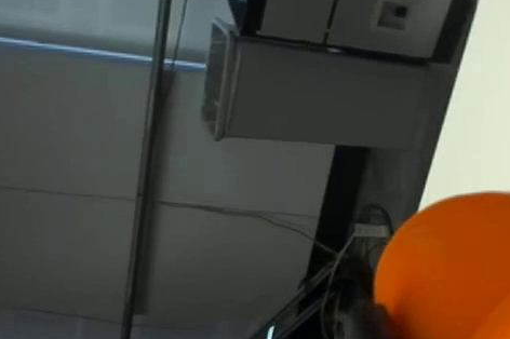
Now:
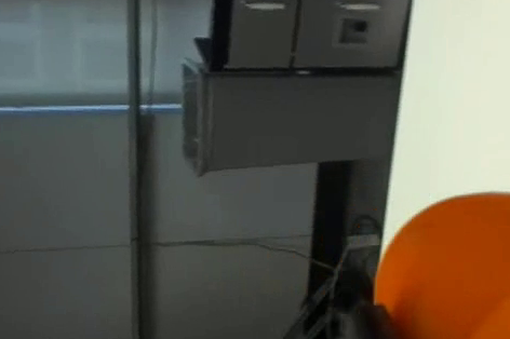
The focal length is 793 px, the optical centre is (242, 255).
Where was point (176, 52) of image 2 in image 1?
[207, 10]
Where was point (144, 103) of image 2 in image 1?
[168, 57]
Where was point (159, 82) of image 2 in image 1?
[186, 38]
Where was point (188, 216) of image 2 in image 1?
[197, 179]
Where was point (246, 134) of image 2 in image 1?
[269, 104]
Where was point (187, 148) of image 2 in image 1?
[206, 110]
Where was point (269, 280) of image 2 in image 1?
[269, 254]
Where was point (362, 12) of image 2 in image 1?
out of view
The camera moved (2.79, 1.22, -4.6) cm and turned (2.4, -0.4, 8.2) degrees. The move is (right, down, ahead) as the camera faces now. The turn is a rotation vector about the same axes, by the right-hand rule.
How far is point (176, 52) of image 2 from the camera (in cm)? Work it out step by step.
Match in image 1: (207, 10)
Lens distortion: small
With the camera's turn undone = (207, 10) rotated by (-2.4, 0.4, -8.2) degrees = (181, 53)
Shift in x = 181 − 176 = 5 px, too small to triangulate
Depth ≈ 286.1 cm
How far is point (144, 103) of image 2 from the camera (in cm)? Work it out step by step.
Match in image 1: (168, 57)
Lens distortion: small
With the camera's turn undone = (168, 57) rotated by (-2.4, 0.4, -8.2) degrees = (149, 104)
Shift in x = 149 − 144 = 5 px, too small to triangulate
Depth ≈ 289.5 cm
